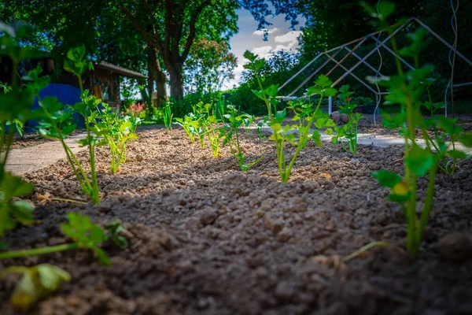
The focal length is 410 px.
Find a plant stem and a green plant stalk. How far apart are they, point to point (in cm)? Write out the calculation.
Plant stem: pixel (426, 205), depth ≈ 44.5 cm
Green plant stalk: pixel (412, 179), depth ≈ 45.5 cm
Offset in the image plane ≈ 3.0 cm
Depth offset = 45.5 - 44.5 = 1.0 cm
Distance = √(offset in the image plane² + depth offset²) = √(3.0² + 1.0²) = 3.2 cm
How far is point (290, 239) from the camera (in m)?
0.499
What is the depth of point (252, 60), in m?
0.662
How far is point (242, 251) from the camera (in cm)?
48.2
